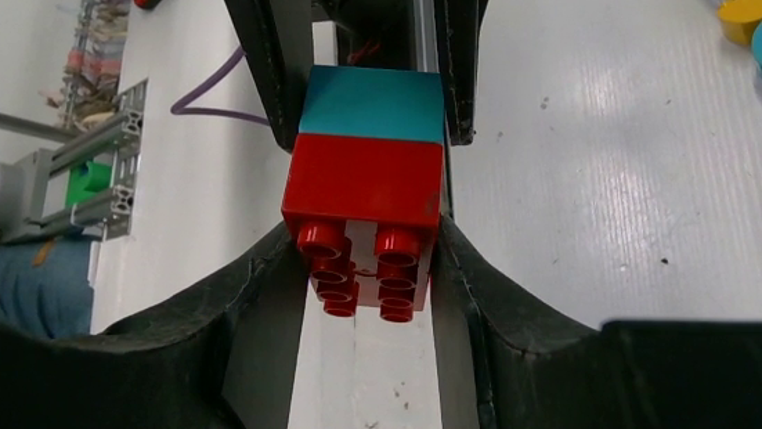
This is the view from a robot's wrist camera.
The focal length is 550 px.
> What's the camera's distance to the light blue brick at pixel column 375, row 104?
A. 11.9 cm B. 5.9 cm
A
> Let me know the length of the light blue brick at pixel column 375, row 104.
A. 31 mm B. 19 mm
A
